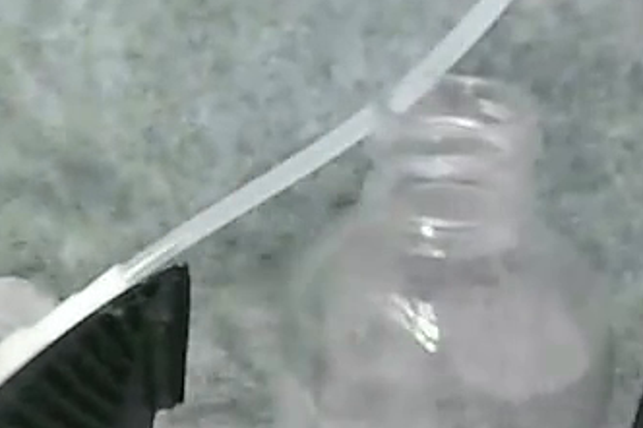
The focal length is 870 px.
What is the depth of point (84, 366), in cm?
10.7
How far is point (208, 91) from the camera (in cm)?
12.4
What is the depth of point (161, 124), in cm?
12.5
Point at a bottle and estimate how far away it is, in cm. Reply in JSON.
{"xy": [446, 390], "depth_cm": 13.1}
